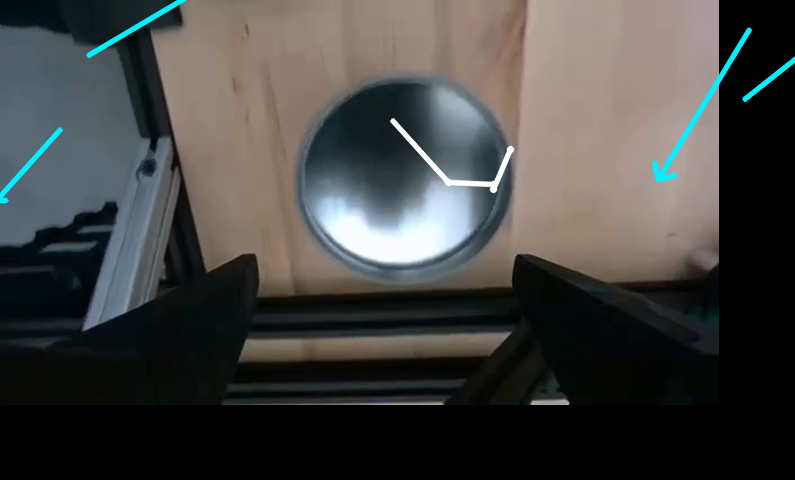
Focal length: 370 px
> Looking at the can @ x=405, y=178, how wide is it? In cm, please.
11.8 centimetres
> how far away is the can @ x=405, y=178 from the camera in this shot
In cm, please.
20.1 centimetres
